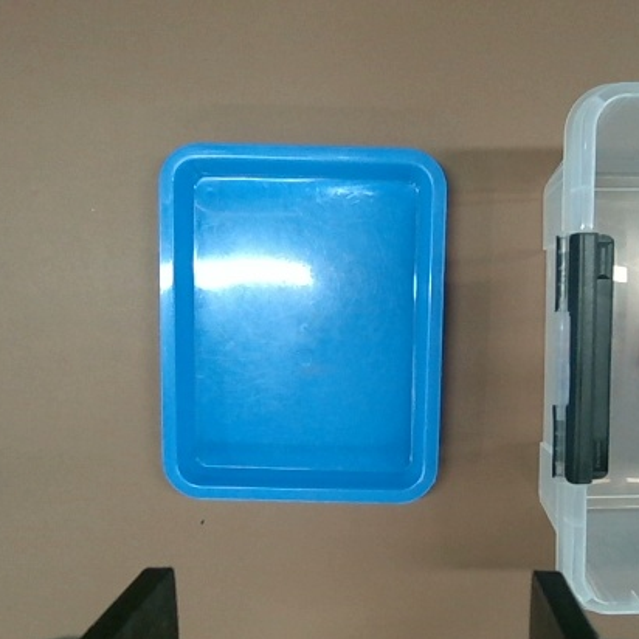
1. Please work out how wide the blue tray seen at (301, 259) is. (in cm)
26.3 cm
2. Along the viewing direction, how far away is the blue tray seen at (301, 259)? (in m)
0.581 m
